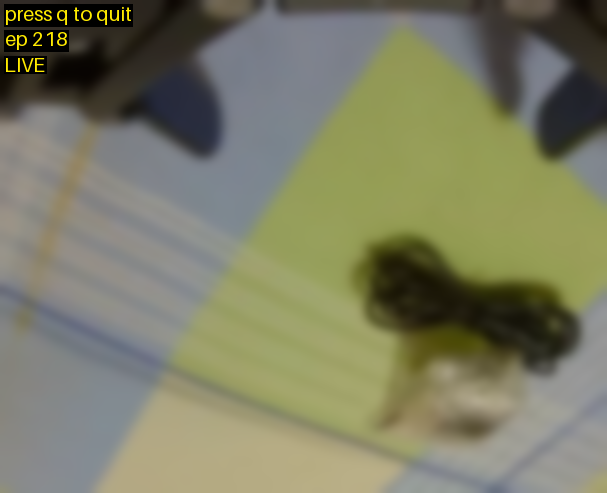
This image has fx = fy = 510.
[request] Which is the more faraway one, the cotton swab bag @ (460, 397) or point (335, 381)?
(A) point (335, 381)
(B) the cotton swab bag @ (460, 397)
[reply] A
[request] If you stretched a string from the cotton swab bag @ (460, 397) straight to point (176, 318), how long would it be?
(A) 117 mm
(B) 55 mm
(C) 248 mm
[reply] A
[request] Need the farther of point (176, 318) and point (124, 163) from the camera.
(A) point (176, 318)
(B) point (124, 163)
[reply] A
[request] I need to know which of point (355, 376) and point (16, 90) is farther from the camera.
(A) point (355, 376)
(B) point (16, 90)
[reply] A
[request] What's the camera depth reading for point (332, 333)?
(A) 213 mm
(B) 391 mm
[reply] A
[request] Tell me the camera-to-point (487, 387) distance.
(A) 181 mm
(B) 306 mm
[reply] A
